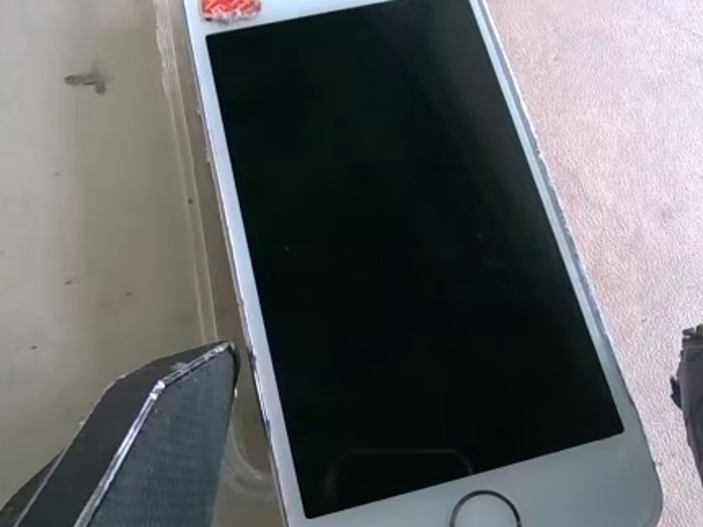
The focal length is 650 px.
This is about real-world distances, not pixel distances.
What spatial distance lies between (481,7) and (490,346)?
6.8cm

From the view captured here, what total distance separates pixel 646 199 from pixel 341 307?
0.226 feet

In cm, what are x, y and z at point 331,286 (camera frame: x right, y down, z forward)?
(-0.3, 0.4, 10.6)

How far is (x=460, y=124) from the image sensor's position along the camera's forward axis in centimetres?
11.8

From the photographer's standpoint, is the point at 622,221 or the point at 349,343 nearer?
the point at 349,343

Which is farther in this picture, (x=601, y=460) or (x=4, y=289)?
(x=4, y=289)

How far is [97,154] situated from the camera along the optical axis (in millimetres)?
132

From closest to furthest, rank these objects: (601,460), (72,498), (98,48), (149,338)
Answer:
(72,498) < (601,460) < (149,338) < (98,48)

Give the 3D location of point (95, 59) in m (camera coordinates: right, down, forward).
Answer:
(-0.053, -0.043, 0.141)

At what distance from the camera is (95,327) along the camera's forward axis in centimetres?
11.8

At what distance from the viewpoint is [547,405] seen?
0.322 ft

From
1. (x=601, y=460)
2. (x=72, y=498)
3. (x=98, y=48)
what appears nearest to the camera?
(x=72, y=498)

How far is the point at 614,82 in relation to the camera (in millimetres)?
139

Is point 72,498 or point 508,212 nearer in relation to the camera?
point 72,498

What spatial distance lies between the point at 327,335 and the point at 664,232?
72 millimetres

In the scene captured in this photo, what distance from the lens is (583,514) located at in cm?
9.2

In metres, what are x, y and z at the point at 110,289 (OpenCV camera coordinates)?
(-0.044, 0.005, 0.121)

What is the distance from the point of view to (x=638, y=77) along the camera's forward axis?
140 millimetres

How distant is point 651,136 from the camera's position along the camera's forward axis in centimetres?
13.4

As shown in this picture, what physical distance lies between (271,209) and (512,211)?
41mm

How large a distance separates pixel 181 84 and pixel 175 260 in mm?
40

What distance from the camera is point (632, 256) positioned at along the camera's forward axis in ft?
0.404

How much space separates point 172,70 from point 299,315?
0.067 m
